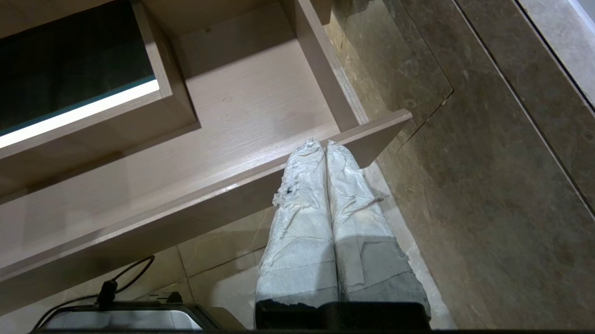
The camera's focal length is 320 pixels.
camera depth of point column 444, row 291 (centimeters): 75
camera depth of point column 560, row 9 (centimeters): 29
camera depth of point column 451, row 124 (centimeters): 47
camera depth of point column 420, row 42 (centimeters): 46
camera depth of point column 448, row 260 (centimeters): 66
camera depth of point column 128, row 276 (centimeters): 82
